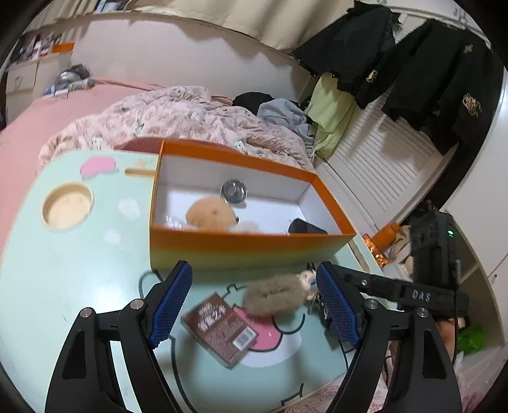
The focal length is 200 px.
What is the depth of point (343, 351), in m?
0.167
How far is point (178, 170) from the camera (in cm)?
23.1
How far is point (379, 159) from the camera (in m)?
0.780
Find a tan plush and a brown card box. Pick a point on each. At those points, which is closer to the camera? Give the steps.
Tan plush: at (209, 214), depth: about 20.3 cm
Brown card box: at (212, 321), depth: about 14.0 cm
Comparison: 14.0 < 20.3
Answer: brown card box
